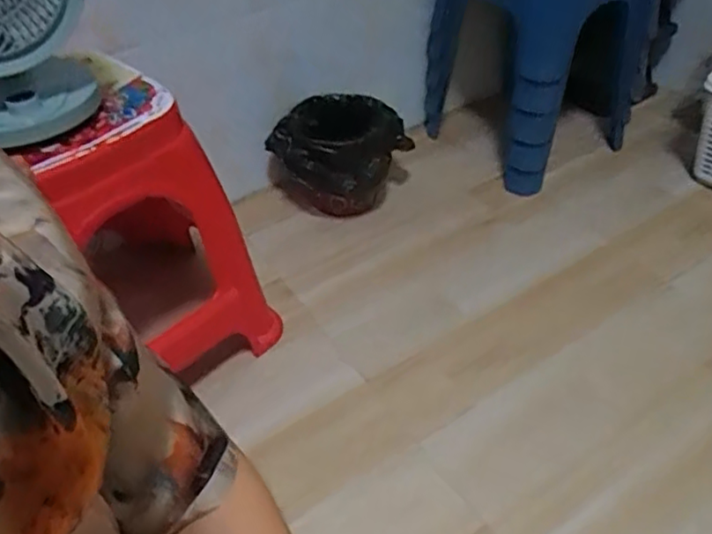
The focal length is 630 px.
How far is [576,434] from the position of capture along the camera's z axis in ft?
3.021

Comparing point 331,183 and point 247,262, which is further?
point 331,183

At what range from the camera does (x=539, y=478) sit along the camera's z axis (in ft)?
2.894

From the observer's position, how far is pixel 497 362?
39.50 inches

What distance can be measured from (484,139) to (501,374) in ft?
1.843

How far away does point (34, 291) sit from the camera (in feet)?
0.793

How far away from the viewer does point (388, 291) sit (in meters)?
1.199

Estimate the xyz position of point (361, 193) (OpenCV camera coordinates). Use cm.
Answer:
(1.1, -14.4, 123.5)

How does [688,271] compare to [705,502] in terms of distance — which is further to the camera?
[688,271]

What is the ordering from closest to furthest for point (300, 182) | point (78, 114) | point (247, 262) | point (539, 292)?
1. point (78, 114)
2. point (247, 262)
3. point (539, 292)
4. point (300, 182)

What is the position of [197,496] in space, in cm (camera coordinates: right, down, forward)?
(-9.2, 13.3, 36.6)

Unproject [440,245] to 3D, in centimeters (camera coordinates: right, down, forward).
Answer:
(16.8, -4.3, 125.6)

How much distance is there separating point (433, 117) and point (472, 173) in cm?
21.1

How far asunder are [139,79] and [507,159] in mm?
717

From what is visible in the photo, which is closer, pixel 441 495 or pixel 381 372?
pixel 441 495

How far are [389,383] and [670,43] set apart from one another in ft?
3.517

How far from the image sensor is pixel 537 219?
49.63 inches

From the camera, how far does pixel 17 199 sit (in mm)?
255

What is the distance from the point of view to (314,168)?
3.913 feet

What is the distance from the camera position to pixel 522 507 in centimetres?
88.0

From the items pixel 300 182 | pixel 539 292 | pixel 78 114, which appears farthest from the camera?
pixel 300 182

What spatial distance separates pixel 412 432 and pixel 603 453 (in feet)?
0.895

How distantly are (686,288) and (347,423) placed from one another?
0.652 meters
